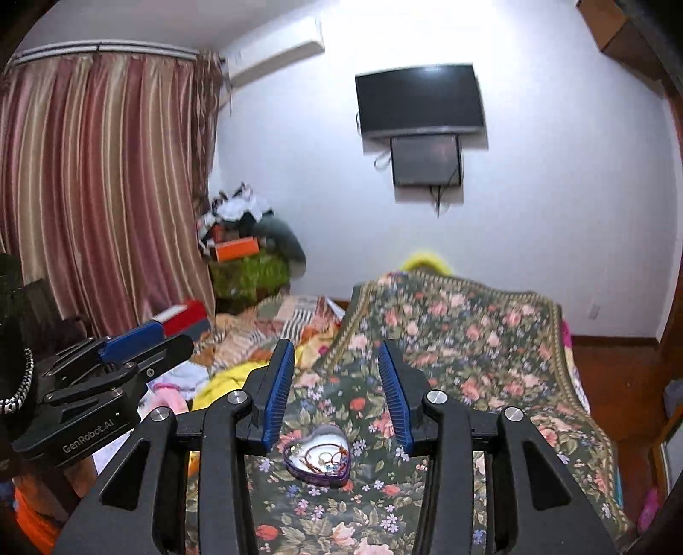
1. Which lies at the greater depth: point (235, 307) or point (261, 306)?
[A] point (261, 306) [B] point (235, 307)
B
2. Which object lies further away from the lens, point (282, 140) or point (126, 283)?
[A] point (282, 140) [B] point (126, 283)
A
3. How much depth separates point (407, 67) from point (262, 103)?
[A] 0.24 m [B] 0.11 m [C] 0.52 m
C
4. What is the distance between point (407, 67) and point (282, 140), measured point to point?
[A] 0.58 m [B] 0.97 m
B
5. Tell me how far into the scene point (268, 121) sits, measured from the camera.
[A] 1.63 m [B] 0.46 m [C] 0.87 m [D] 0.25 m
A
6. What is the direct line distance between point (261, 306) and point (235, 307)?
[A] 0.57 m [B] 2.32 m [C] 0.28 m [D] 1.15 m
A
